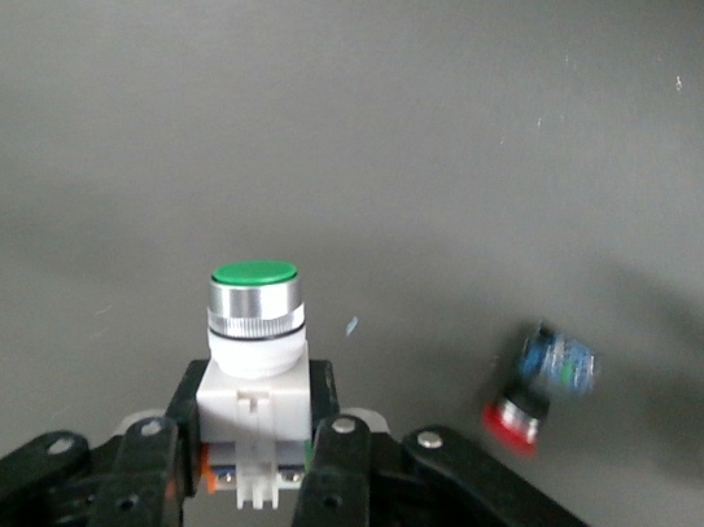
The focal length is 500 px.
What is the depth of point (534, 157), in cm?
31.4
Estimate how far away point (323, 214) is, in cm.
32.4
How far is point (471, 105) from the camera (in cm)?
30.7
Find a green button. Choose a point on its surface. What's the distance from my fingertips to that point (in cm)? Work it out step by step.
Where the fingertips would meet: pixel (261, 411), depth ~ 16.4 cm
Green button: pixel (253, 273), depth ~ 14.8 cm
Ahead = object depth - fingertip depth = 14.8 - 16.4 = -1.6 cm
Right of the fingertips ~ -0.1 cm
Down from the fingertips ~ -4.7 cm
Straight-line distance = sqrt(ahead**2 + right**2 + down**2) = sqrt((-1.6)**2 + (-0.1)**2 + (-4.7)**2) = 5.0 cm
